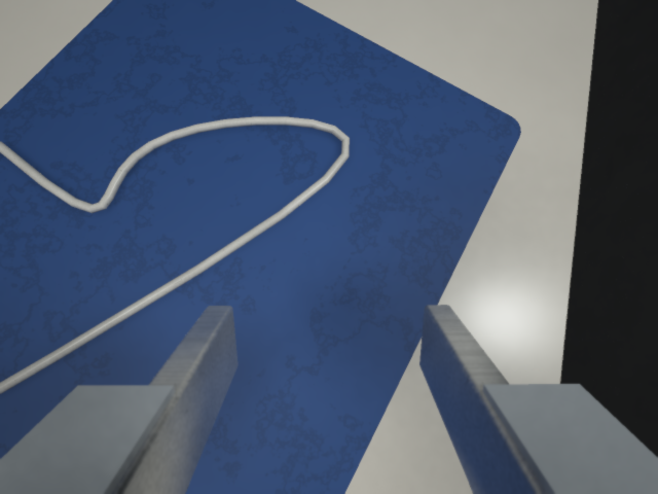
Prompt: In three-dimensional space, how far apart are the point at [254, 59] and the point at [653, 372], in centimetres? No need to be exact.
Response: 51 cm

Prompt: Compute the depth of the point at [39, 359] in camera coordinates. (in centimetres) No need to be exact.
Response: 17 cm

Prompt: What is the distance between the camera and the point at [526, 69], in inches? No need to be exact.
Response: 10 in

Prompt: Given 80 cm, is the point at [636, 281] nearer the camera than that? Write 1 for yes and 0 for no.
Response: 1

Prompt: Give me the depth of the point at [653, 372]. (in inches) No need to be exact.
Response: 15 in

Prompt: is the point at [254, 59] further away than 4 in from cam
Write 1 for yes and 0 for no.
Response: 1

